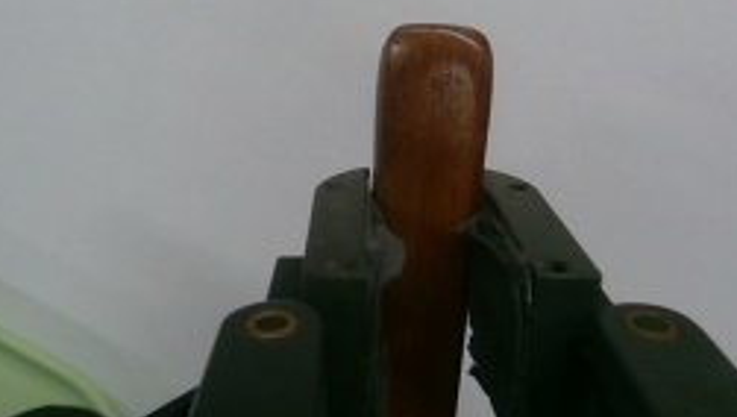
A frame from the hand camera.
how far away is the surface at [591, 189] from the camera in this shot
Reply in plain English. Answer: It's 20.7 centimeters away.
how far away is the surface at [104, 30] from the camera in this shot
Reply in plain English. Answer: It's 21.1 centimeters away.
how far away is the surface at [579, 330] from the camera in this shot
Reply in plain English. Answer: It's 7.6 centimeters away.
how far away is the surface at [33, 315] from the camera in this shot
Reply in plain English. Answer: It's 17.9 centimeters away.
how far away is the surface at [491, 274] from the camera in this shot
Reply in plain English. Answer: It's 8.5 centimeters away.
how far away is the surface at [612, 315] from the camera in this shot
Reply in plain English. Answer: It's 7.4 centimeters away.
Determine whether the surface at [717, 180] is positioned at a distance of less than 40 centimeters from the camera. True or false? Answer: True
